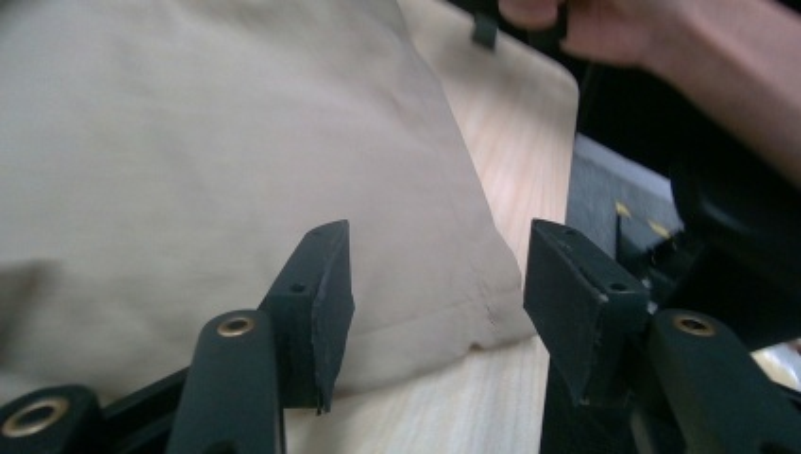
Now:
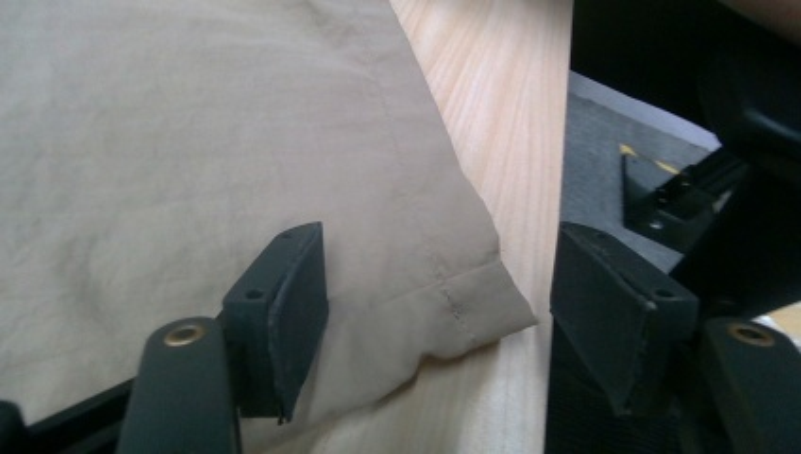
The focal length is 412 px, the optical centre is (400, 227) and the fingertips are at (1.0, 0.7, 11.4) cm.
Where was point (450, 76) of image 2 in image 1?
[485, 157]
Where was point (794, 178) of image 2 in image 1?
[733, 253]
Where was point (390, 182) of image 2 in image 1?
[449, 230]
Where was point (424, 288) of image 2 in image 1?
[473, 302]
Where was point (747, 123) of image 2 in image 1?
[702, 210]
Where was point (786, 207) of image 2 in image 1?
[734, 274]
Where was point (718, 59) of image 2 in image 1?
[685, 159]
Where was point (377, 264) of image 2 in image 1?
[442, 284]
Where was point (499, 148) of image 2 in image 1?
[520, 212]
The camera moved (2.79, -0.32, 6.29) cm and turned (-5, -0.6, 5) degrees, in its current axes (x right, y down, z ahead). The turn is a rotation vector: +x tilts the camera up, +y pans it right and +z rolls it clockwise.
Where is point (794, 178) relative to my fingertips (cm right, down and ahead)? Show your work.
In image 1: (733, 253)
Lens distortion: small
Corrected for the turn = (733, 253) rotated by (5, 0.6, -5) degrees = (740, 188)
Parallax in x = 740 - 794 = -54 px
Pixels from centre = 740 - 400 = 340 px
Depth = (focal length * move right - pixels from centre * move ahead) / parallax = (412 * 2.79 - 340 * 6.29) / (-54) = (1149.48 - 2138.6) / (-54) = -989.12 / (-54) = 18.3 cm
Right of the camera: about 17.7 cm
Down from the camera: about -2.2 cm
Offset = (right, down, depth) - fingertips = (17.7, -2.2, 18.3) - (1.0, 0.7, 11.4) = (16.7, -2.9, 6.9) cm
Between the fingers? no
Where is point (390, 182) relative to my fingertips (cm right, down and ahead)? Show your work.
In image 1: (449, 230)
Lens distortion: small
Corrected for the turn = (449, 230) rotated by (5, 0.6, -5) degrees = (452, 189)
Parallax in x = 452 - 390 = 62 px
Pixels from centre = 452 - 400 = 52 px
Depth = (focal length * move right - pixels from centre * move ahead) / parallax = (412 * 2.79 - 52 * 6.29) / 62 = (1149.48 - 327.08) / 62 = 822.4 / 62 = 13.3 cm
Right of the camera = (x - centre x) * depth / focal length = (390 - 400) * 13.3 / 412 = -0.3 cm
Down from the camera = (y - centre y) * depth / focal length = (182 - 227) * 13.3 / 412 = -1.5 cm
Offset = (right, down, depth) - fingertips = (-0.3, -1.5, 13.3) - (1.0, 0.7, 11.4) = (-1.3, -2.2, 1.9) cm
Between the fingers? no
